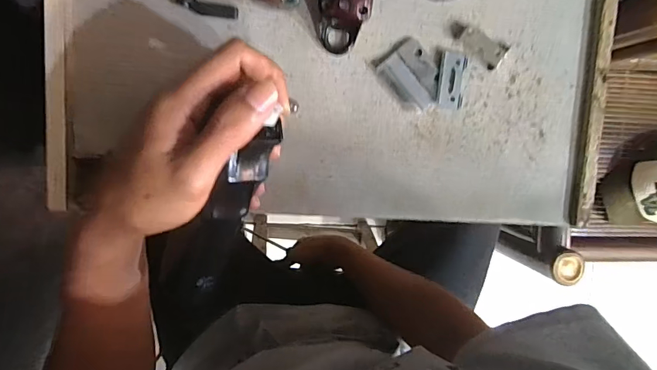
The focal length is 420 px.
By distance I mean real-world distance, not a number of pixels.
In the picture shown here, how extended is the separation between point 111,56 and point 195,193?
0.134m

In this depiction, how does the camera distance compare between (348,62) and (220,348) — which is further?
(220,348)

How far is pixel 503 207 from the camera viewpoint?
334mm

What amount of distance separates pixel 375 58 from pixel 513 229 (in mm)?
745

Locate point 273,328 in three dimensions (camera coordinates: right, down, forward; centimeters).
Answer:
(-7.5, 19.7, 58.5)

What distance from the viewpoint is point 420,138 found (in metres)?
0.321

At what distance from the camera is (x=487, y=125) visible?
0.323 meters

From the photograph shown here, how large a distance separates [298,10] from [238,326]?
1.396ft

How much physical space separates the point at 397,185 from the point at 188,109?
0.164 m

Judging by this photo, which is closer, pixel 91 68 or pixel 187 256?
pixel 91 68

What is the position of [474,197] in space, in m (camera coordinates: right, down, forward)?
(0.115, 0.009, 0.333)

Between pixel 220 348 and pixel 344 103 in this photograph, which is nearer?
pixel 344 103

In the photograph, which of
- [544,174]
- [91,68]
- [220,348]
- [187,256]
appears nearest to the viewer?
[91,68]

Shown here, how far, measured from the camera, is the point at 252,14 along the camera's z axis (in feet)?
0.987

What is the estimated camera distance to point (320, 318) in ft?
1.940

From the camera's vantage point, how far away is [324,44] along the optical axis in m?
0.306

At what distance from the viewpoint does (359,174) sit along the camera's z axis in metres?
0.325

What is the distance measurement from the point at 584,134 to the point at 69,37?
0.376 meters

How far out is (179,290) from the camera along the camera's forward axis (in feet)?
2.817

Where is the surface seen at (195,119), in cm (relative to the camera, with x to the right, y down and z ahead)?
(-7.6, -3.7, 24.1)

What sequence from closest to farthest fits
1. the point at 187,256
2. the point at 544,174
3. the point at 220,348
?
the point at 544,174 < the point at 220,348 < the point at 187,256

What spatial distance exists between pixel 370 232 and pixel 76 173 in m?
0.896

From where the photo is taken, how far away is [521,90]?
0.321 meters
